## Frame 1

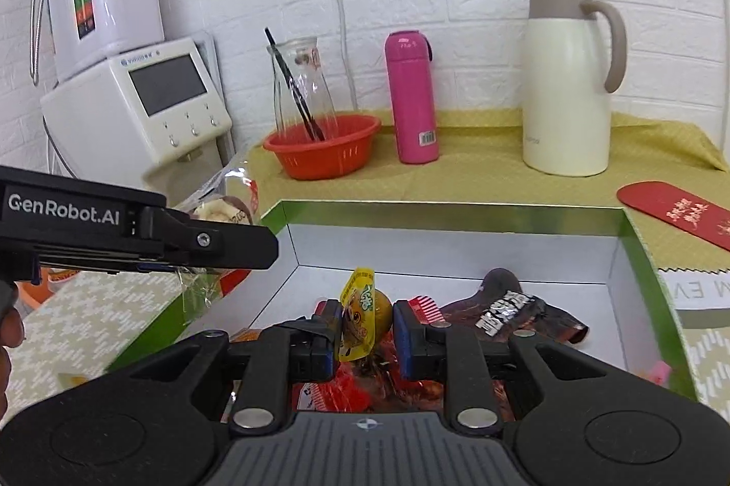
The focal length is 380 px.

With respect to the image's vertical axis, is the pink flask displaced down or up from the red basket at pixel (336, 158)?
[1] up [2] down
[1] up
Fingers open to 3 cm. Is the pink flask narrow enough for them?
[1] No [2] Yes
[1] No
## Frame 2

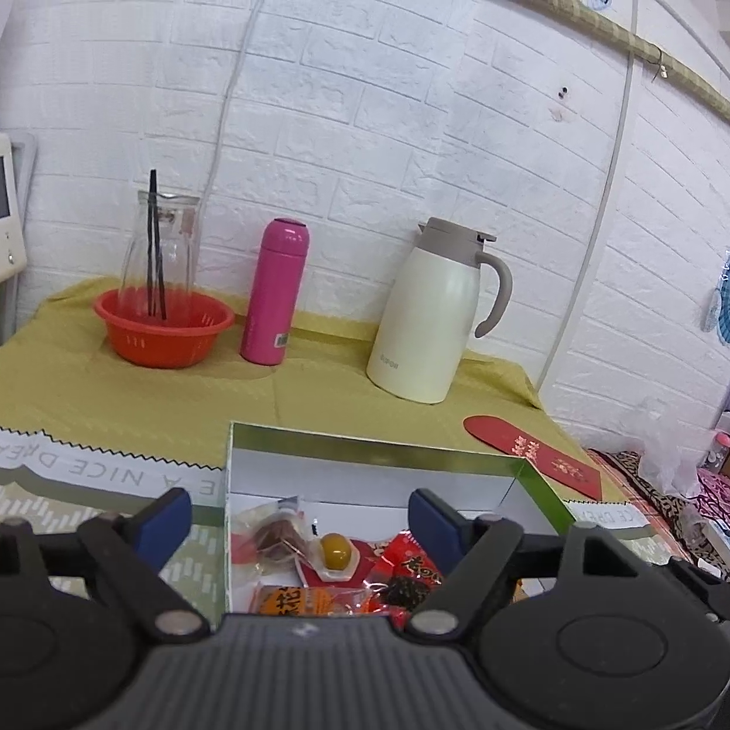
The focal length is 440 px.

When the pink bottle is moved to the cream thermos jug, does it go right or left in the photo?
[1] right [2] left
[1] right
